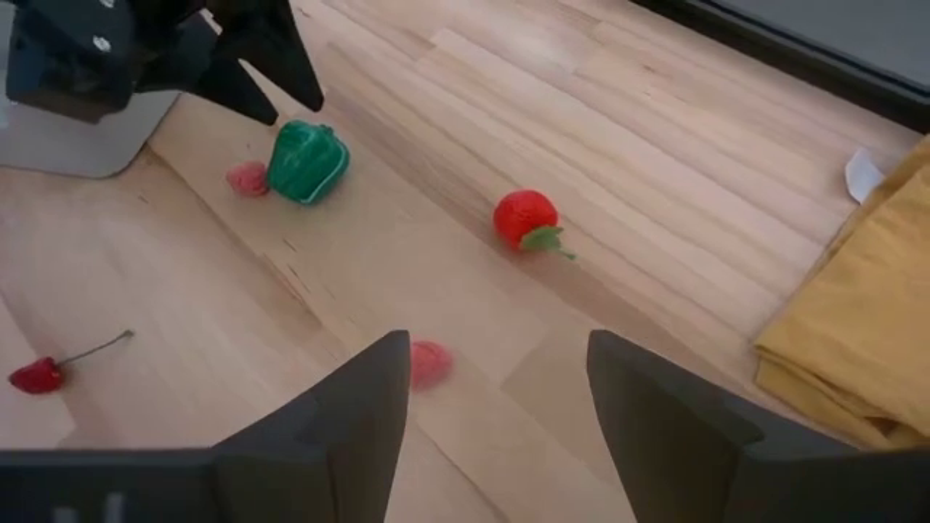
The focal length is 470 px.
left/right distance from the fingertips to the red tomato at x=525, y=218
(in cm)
3 centimetres to the right.

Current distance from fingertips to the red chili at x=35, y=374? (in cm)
Around 32 centimetres, I'd say.

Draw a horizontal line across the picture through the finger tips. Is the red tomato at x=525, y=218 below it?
No.

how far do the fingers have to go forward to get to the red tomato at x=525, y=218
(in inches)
Close to 7 inches.

